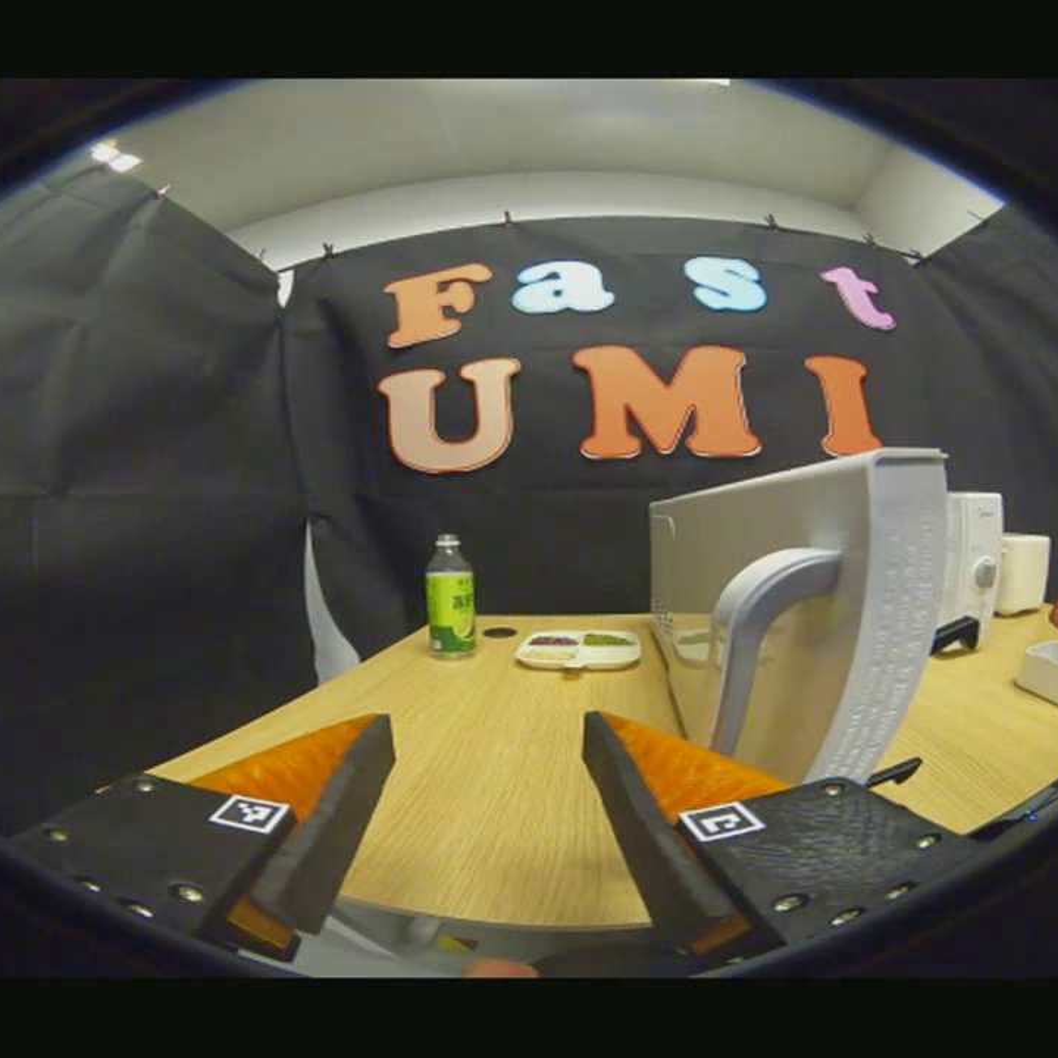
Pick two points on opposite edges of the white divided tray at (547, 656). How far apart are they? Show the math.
Physical span ≈ 17.4 cm
Opposite edges: (517, 649), (641, 649)
Span in pixels = 641 − 517 = 124 px
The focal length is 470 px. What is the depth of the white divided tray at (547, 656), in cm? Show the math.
Distance = focal length × physical span / span in pixels = 470 × 17.4 / 124 = 66.0 cm
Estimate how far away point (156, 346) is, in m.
0.65
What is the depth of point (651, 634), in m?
0.71
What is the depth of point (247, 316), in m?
0.92
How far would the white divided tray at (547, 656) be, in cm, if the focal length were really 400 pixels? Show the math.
Distance = focal length × physical span / span in pixels = 400 × 17.4 / 124 = 56.1 cm
